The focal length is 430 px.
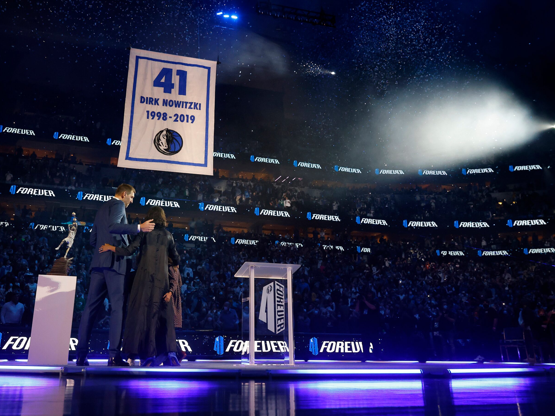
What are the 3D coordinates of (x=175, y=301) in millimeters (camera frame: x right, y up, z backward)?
(-1014, -930, -4251)

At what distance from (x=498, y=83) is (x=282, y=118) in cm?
1166

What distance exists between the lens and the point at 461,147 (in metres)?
24.8

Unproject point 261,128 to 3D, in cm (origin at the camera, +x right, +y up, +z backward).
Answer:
(-94, 470, -2515)

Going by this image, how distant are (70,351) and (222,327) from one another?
276 cm

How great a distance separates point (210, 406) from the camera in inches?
72.7

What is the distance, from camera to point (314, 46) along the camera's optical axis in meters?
14.0

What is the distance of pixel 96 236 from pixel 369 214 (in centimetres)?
2006

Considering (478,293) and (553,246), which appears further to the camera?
(553,246)

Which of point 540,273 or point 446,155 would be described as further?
point 446,155

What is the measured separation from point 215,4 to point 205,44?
5.94 feet

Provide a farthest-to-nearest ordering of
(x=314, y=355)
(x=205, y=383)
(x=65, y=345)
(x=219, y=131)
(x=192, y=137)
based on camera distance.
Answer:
(x=219, y=131), (x=314, y=355), (x=192, y=137), (x=65, y=345), (x=205, y=383)

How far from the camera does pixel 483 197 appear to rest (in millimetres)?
24134

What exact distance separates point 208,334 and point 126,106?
13.2ft

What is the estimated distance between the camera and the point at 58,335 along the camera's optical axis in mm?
3850

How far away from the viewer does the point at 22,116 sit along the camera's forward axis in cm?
2021

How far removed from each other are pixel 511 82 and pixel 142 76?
57.1ft

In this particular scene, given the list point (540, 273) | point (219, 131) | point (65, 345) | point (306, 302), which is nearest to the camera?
point (65, 345)

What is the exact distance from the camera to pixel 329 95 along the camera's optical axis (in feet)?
61.8

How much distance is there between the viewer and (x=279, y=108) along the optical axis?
25.3 metres

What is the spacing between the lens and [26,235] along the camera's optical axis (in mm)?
15313

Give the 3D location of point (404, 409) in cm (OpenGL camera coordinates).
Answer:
(53, -85, -182)

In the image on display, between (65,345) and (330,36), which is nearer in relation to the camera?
(65,345)
